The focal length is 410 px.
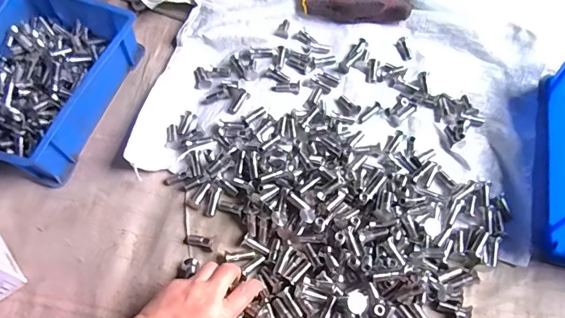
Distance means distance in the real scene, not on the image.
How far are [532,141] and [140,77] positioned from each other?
559 mm

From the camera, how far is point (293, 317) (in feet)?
1.41

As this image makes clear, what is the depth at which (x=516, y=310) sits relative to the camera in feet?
1.48

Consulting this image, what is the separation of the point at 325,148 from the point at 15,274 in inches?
15.40

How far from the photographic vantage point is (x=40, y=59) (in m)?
0.57

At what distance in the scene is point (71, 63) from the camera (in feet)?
1.90

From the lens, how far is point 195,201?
1.694ft

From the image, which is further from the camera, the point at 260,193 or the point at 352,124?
the point at 352,124

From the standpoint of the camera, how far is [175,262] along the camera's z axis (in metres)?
0.48

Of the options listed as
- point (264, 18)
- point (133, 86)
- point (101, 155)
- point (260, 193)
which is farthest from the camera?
point (264, 18)

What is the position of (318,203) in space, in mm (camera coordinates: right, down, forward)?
(44, 55, 491)

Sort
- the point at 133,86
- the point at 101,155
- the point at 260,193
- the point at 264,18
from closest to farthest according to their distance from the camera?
the point at 260,193 → the point at 101,155 → the point at 133,86 → the point at 264,18

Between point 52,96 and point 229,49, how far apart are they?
26.2cm

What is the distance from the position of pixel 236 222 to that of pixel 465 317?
0.923 feet

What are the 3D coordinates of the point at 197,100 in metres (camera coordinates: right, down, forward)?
(-0.126, -0.086, 0.615)

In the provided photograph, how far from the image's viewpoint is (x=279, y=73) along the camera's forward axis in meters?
0.61

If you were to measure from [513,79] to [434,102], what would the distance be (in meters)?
0.13

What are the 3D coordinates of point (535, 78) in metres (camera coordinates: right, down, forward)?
(0.378, -0.120, 0.610)

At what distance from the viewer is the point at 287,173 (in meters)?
0.51

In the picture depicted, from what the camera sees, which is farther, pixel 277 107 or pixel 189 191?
pixel 277 107

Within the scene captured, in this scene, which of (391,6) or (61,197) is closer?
(61,197)

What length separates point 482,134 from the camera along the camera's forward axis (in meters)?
0.56

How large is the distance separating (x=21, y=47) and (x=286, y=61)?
1.209 feet
